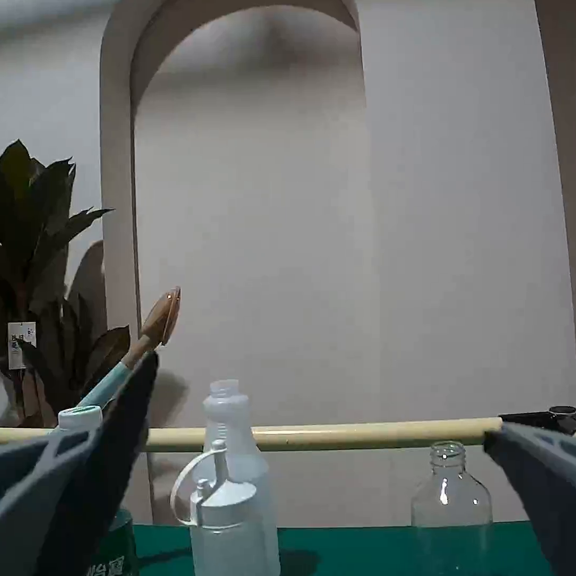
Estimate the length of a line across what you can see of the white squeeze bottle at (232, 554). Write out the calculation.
Real size ~ 5.0 cm
Edge pixels: (193, 563), (264, 547)
Apparent size = sqrt((264 - 193)**2 + (563 - 547)**2) = 73 px
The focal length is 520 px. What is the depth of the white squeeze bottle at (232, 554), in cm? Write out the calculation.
Distance = focal length * real size / apparent size = 520 * 5.0 / 73 = 35.6 cm
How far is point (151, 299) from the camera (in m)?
1.683
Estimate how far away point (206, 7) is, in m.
1.692
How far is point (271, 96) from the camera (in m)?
1.647
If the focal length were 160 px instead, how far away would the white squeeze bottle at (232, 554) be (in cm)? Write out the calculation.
Distance = focal length * real size / apparent size = 160 * 5.0 / 73 = 11.0 cm
